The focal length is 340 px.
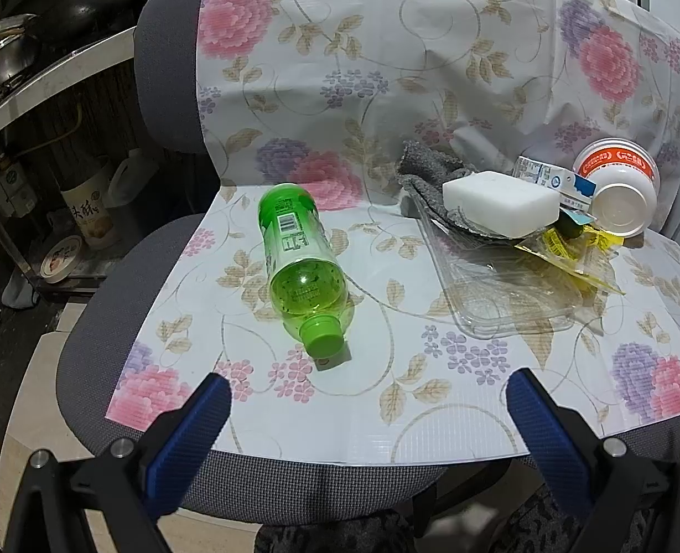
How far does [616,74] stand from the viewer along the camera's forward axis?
0.943 feet

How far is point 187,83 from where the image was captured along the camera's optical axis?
363 millimetres

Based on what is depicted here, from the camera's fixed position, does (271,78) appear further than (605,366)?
Yes

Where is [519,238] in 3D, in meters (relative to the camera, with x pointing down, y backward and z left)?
(-0.035, -0.276, -0.161)

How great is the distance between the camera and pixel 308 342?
23.9 cm

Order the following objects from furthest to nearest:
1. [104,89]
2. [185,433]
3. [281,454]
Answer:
[104,89] > [281,454] > [185,433]

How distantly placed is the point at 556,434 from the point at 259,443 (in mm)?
210

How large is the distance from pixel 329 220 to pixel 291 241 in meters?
0.133

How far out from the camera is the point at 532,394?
88 mm

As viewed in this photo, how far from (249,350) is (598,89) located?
529 mm

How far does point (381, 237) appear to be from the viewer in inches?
14.89

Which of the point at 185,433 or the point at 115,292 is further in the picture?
the point at 115,292

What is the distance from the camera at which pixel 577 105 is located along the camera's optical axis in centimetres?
32.7

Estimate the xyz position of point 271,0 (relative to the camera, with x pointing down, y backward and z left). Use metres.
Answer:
(-0.330, -0.305, 0.090)

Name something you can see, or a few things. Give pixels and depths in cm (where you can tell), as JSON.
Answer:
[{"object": "orange-white instant noodle bowl", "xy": [618, 186], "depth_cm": 30.8}, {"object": "green plastic bottle", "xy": [299, 260], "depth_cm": 27.3}, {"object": "white foam block", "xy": [502, 202], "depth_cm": 26.4}, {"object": "floral cloth", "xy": [368, 408], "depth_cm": 23.7}, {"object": "yellow wrapper", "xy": [572, 247], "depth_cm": 33.7}, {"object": "clear plastic tray", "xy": [502, 296]}]

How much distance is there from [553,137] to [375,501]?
46.5 centimetres

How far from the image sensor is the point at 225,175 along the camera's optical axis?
46.4cm

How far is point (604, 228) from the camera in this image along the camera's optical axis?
0.360 metres
